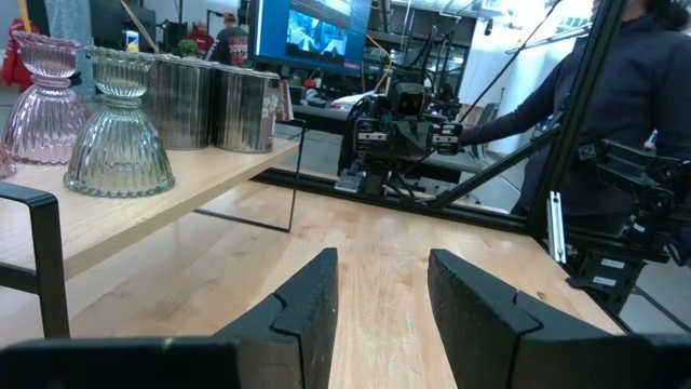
**For this image, determine the depth of point column 590, row 259. [cm]**
Roughly 74.1 cm

**distance from point column 124, row 81 to point column 194, row 233? [cm]**
Roughly 31.6 cm

**How far does the camera sit from point column 351, row 22? [cm]**
Roughly 142.5 cm

